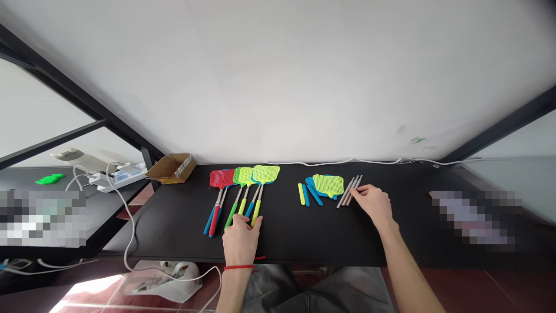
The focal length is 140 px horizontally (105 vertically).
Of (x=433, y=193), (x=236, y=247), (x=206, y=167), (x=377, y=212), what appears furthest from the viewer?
(x=206, y=167)

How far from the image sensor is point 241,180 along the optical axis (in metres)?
0.52

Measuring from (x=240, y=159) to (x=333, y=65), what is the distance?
0.53 metres

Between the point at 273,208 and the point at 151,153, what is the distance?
52.8 centimetres

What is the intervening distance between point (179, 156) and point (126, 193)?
0.25m

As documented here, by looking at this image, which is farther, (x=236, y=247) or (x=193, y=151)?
(x=193, y=151)

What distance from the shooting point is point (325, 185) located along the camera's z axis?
47.0 cm

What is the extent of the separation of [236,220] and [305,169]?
0.33m

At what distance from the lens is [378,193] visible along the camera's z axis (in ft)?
1.22

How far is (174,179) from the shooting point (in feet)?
1.71

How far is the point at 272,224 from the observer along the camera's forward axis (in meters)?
0.41

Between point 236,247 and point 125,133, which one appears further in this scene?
point 125,133

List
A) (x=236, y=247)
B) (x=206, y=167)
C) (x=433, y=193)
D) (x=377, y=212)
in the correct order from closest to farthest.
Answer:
1. (x=236, y=247)
2. (x=377, y=212)
3. (x=433, y=193)
4. (x=206, y=167)

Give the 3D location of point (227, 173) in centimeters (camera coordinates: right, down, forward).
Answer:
(-21.1, 8.9, 55.0)

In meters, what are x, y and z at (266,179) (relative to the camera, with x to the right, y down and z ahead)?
(-0.055, 0.109, 0.511)

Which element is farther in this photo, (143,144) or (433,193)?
(143,144)

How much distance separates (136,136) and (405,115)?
915 mm

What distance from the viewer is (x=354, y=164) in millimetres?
579

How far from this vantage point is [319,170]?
554 millimetres

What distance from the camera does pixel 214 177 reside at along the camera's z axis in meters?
0.53

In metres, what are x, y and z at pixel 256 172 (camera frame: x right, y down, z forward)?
(-0.097, 0.081, 0.540)

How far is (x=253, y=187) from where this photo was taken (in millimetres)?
494

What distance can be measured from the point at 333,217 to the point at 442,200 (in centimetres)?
32.1
